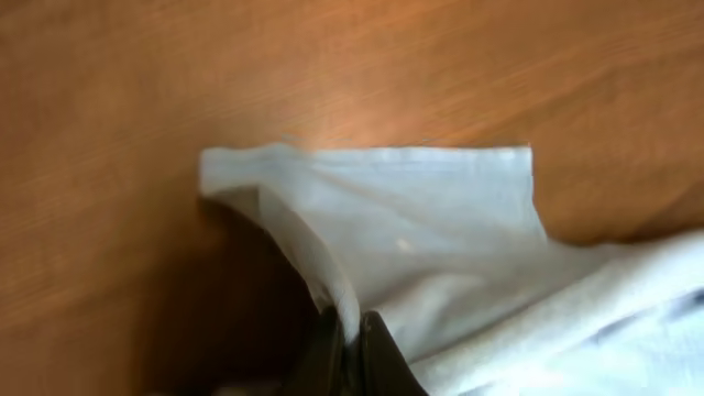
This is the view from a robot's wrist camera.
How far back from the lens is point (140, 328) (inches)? 7.4
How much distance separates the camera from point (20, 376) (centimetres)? 17.7
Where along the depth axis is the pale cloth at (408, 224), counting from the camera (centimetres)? 22.0
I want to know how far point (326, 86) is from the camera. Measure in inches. 8.3
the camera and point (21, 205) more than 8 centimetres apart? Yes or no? Yes
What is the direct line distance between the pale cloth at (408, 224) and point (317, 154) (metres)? 0.070
